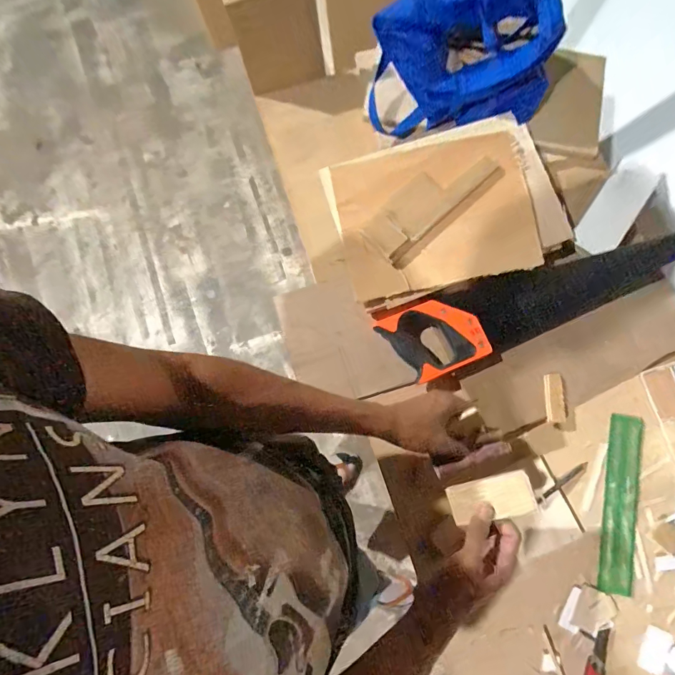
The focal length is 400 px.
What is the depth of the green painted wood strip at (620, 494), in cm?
57.8
